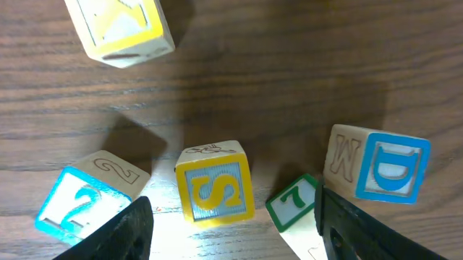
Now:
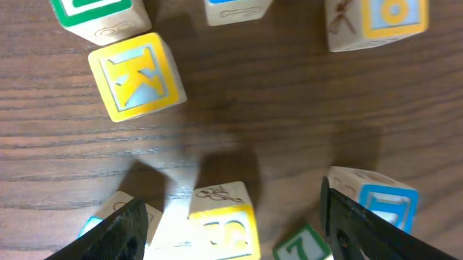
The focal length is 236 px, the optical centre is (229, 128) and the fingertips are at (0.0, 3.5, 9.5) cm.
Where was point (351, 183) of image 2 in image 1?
[356, 136]
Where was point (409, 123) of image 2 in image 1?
[417, 78]
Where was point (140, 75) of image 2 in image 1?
[119, 4]
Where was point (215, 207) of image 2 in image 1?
[205, 158]
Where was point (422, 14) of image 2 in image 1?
out of view
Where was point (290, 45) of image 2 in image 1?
out of view
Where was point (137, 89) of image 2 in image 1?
[115, 20]
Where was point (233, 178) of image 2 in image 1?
[226, 136]
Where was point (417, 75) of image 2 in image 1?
[426, 24]
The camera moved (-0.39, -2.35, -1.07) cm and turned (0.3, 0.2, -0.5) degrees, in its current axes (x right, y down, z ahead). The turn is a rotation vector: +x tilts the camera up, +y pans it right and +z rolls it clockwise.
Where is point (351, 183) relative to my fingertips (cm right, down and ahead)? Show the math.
Match in image 1: (356, 136)
Lens distortion: small
Without the rotation = (356, 136) rotated by (-0.3, -0.2, 0.5) degrees = (355, 138)
Disparity in y = 138 - 183 = -45 px
Pixels from centre = 138 - 128 = 10 px
Depth = (focal length * move down - pixels from centre * move ahead) / disparity = (236 * (-2.35) - 10 * (-1.07)) / (-45) = (-554.6 - (-10.7)) / (-45) = -543.9 / (-45) = 12.1 cm
Right of the camera = (x - centre x) * depth / focal length = (351 - 229) * 12.1 / 236 = 6.3 cm
Down from the camera = (y - centre y) * depth / focal length = (183 - 128) * 12.1 / 236 = 2.8 cm
From the fingertips = (right, down, depth) - fingertips = (6.3, 2.8, 12.1) - (0.0, 3.5, 9.5) = (6.3, -0.7, 2.6) cm
Between the fingers? no
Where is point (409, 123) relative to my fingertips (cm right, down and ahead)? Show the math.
Match in image 1: (417, 78)
Lens distortion: small
Without the rotation = (417, 78) rotated by (-0.3, -0.2, 0.5) degrees = (416, 81)
Disparity in y = 81 - 123 = -42 px
Pixels from centre = 81 - 128 = -47 px
Depth = (focal length * move down - pixels from centre * move ahead) / disparity = (236 * (-2.35) - (-47) * (-1.07)) / (-42) = (-554.6 - 50.29) / (-42) = -604.89 / (-42) = 14.4 cm
Right of the camera: about 11.2 cm
Down from the camera: about -0.3 cm
From the fingertips = (right, down, depth) - fingertips = (11.2, -0.3, 14.4) - (0.0, 3.5, 9.5) = (11.2, -3.8, 4.9) cm
Between the fingers? no
